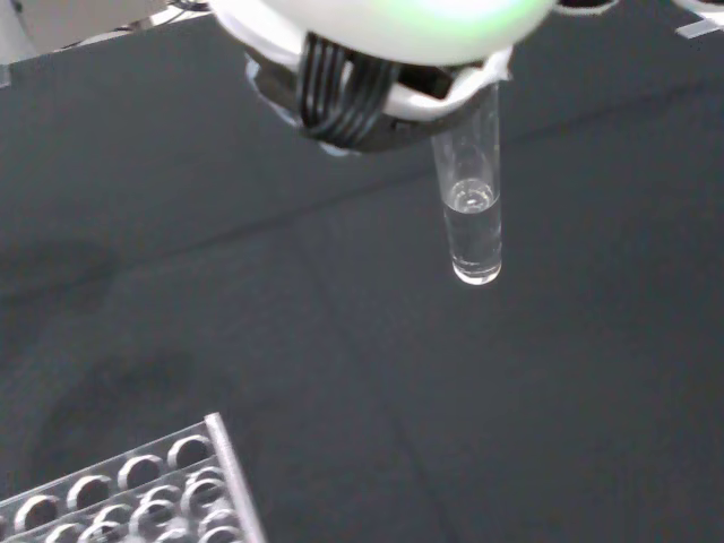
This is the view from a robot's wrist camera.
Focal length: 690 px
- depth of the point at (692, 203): 52.9 centimeters
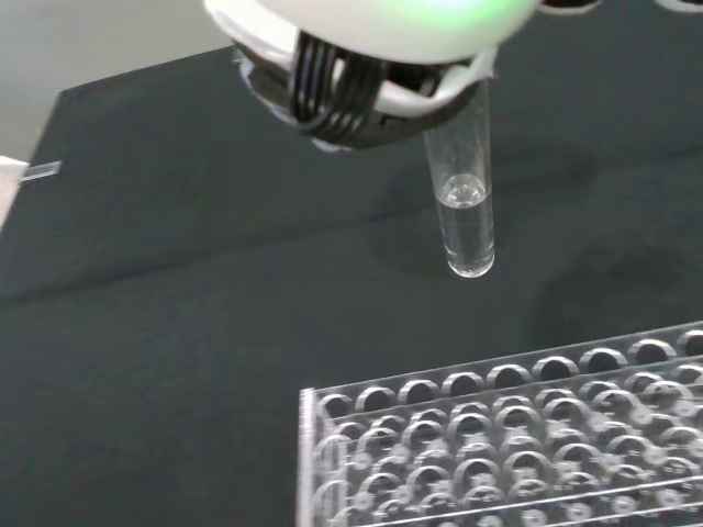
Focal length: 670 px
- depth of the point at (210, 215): 60.3 centimeters
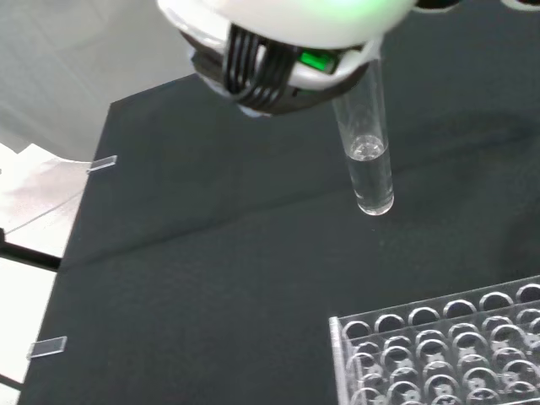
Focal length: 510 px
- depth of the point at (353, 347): 40.9 centimeters
